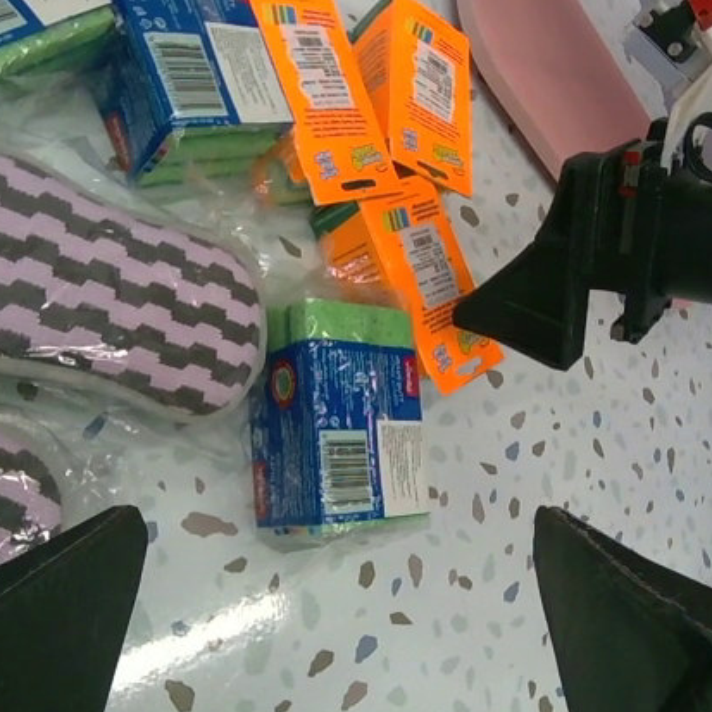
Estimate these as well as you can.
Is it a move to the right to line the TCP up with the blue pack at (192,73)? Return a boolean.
false
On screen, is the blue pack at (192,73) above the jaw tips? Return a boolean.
true
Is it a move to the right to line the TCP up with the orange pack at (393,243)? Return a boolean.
true
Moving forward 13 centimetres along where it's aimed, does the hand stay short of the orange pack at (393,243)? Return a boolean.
true
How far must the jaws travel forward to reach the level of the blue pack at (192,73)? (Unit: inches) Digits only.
9.4
